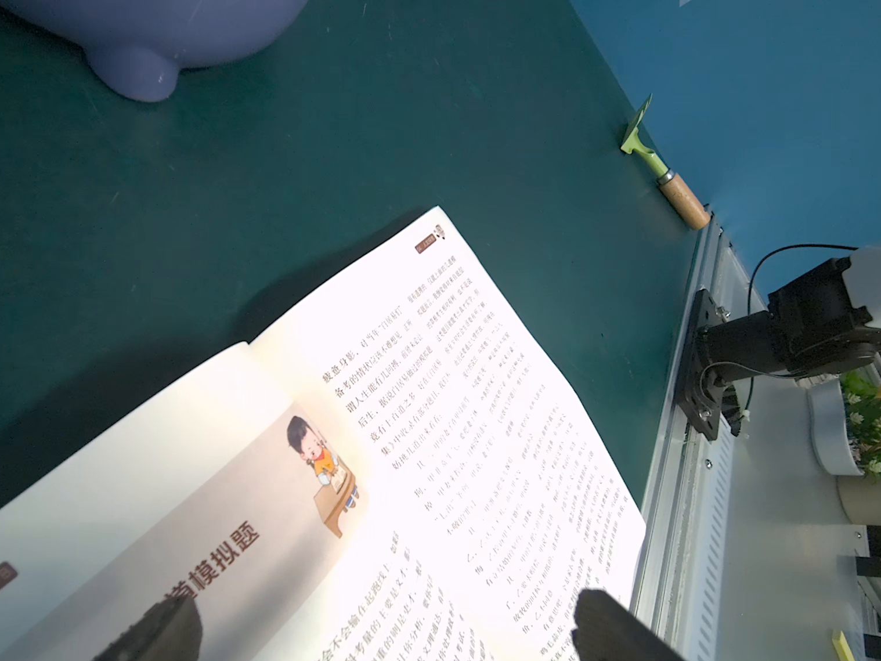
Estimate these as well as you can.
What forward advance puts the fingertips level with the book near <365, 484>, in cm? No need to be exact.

7 cm

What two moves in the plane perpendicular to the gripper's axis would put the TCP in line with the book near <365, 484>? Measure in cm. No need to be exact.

1 cm to the left, 4 cm down

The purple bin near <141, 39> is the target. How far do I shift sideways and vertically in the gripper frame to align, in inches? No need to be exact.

4 in to the left, 5 in up

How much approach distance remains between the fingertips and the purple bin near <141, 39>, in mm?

123 mm

